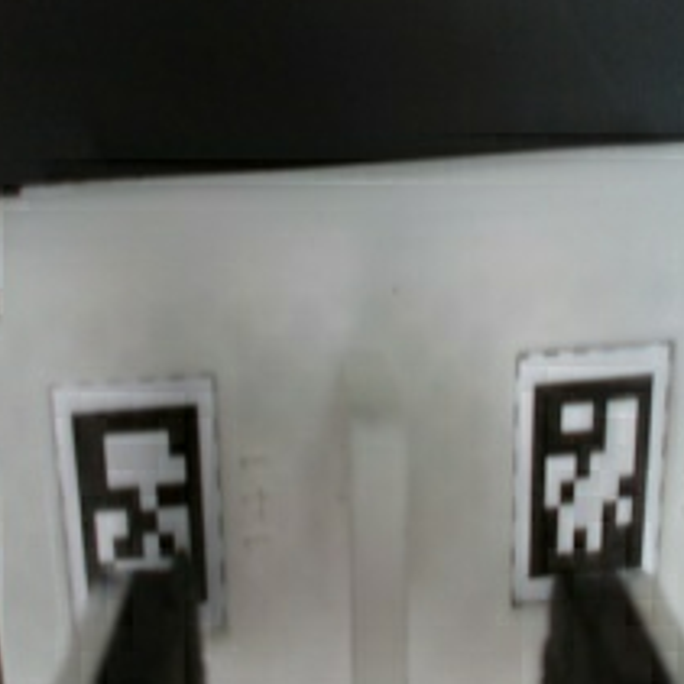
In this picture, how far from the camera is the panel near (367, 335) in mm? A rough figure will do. 85 mm
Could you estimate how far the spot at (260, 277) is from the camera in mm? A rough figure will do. 84 mm
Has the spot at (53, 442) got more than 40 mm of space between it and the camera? yes
